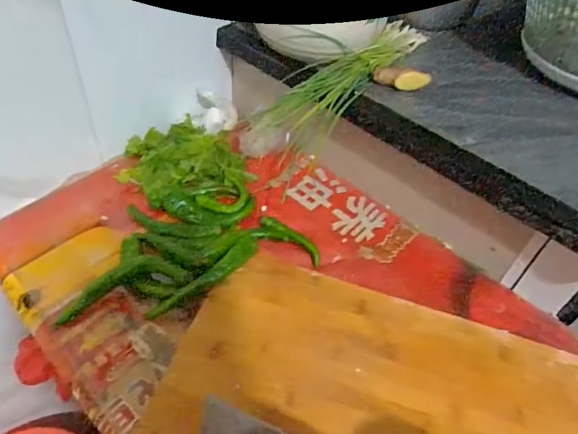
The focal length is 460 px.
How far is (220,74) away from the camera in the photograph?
67.3cm

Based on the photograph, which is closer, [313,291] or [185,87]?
[313,291]

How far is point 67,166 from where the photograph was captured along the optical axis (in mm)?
594

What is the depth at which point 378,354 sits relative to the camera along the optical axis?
0.44 metres

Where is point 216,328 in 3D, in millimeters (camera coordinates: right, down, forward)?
(-71, 109, 444)

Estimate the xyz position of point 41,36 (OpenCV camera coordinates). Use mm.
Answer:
(-262, -191, 483)

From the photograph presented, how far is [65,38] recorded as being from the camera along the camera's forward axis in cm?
49.2

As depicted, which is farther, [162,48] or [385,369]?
[162,48]

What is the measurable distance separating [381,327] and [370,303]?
0.03 metres

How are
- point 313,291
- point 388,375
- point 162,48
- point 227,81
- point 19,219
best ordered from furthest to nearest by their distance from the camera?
point 227,81 → point 162,48 → point 19,219 → point 313,291 → point 388,375

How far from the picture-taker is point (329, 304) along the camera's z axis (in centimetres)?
46.9

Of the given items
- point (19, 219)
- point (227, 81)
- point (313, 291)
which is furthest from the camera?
point (227, 81)

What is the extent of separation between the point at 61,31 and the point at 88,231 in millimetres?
219

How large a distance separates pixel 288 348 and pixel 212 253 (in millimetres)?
132

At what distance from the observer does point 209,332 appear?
0.44 metres

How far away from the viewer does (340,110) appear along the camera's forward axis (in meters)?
0.52

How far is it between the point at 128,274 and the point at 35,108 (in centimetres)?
24.4

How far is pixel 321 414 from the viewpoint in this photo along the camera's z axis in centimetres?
40.1

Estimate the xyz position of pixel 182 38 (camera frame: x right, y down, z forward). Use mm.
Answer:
(-141, -236, 605)

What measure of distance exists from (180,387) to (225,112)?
38.9cm

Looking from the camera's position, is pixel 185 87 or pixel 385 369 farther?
pixel 185 87

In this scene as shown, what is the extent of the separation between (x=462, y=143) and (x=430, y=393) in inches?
10.22

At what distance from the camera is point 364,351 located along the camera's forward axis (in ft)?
1.44
